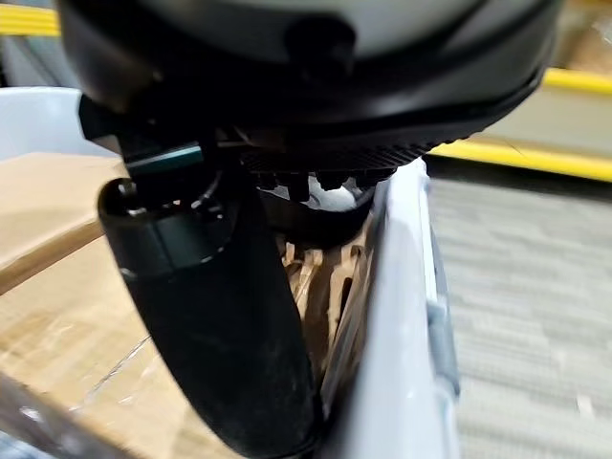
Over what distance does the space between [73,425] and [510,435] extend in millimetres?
603

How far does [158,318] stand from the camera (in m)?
0.051

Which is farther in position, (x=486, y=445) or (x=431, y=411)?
(x=486, y=445)

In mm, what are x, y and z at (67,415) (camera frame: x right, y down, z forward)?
(-79, 58, 94)

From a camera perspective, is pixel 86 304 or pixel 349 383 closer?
pixel 349 383

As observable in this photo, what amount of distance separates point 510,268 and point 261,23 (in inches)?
38.49

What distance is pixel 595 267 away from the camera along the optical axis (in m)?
0.832

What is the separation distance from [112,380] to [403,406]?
0.099m

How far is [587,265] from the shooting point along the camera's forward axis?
83.8 cm

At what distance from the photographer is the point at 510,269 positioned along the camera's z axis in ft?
2.663

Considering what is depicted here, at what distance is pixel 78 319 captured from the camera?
4.79 inches

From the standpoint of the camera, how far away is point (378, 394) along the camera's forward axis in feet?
0.226

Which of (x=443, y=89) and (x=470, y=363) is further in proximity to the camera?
(x=470, y=363)

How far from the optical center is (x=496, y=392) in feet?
1.715

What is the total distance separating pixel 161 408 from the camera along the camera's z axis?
0.098 metres

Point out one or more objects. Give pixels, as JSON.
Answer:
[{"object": "box wall", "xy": [397, 316]}, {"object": "smaller carton", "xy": [56, 316]}]

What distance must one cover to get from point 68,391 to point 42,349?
0.025 meters

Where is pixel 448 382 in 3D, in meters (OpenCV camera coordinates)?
(0.045, 0.045, 0.091)
